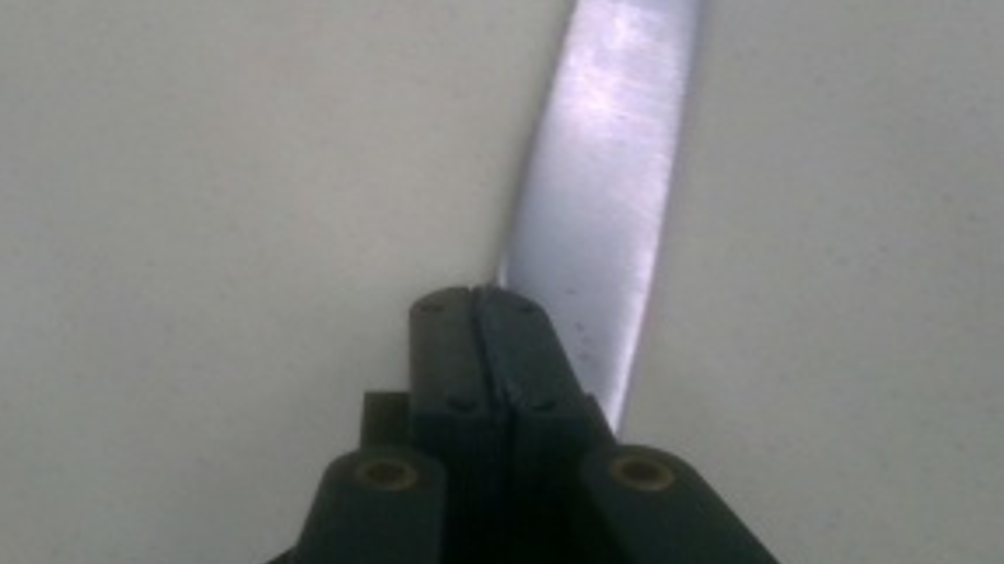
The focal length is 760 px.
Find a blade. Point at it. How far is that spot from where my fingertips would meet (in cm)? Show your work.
Where the fingertips would meet: at (461, 338), depth ~ 11.2 cm
Blade: at (589, 208), depth ~ 11.2 cm
Forward = object depth - fingertip depth = 11.2 - 11.2 = 0.0 cm
Right of the fingertips ~ 1.9 cm
Down from the fingertips ~ -1.9 cm
Total distance = sqrt(forward**2 + right**2 + down**2) = sqrt(0.0**2 + 1.9**2 + (-1.9)**2) = 2.7 cm
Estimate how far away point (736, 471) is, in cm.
11.0
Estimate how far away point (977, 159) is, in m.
0.11
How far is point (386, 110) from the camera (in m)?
0.12
